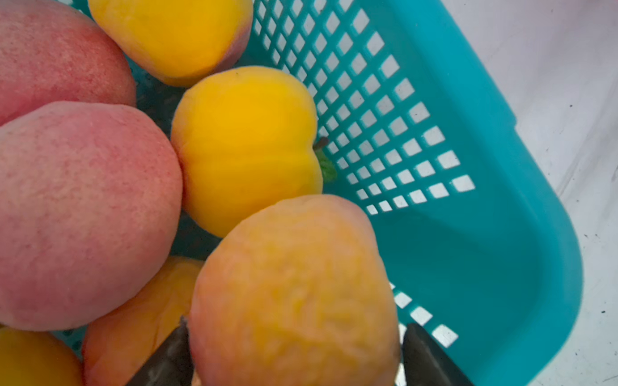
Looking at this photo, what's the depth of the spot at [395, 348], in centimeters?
8.3

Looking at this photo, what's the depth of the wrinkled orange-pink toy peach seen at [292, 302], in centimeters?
7.4

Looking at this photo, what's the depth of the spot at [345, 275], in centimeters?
8.0

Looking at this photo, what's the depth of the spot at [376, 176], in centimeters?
16.5

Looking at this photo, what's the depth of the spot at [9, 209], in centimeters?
7.4

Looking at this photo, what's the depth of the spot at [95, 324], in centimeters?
11.1

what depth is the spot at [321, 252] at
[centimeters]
8.0

